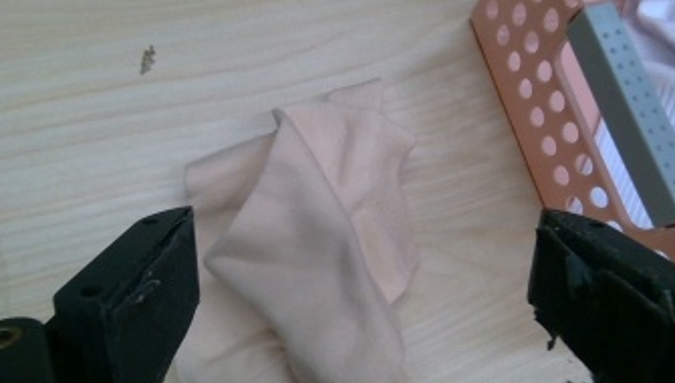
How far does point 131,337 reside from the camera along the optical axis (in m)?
0.07

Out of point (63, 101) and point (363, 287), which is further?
point (63, 101)

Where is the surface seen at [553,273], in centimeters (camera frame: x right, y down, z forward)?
(4.3, 1.6, 8.7)

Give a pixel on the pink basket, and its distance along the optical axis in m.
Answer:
(545, 89), 0.198 m

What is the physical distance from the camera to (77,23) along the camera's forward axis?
0.695 feet

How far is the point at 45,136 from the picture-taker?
194 millimetres

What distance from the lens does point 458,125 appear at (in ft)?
0.75

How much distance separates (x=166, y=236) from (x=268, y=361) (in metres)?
0.12

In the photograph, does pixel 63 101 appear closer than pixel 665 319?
No

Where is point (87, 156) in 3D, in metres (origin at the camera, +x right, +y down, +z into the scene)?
(-0.114, -0.016, 0.195)

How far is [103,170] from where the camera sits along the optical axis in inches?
7.64

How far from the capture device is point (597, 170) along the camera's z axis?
17.9 centimetres

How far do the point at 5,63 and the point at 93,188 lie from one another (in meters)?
0.08

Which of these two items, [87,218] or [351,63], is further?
[351,63]

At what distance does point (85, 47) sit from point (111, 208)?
0.271ft

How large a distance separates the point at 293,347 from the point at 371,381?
0.107 feet

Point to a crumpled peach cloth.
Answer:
[307,291]

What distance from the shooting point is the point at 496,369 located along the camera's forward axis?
19.7cm

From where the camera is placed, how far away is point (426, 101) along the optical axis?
22.9 centimetres
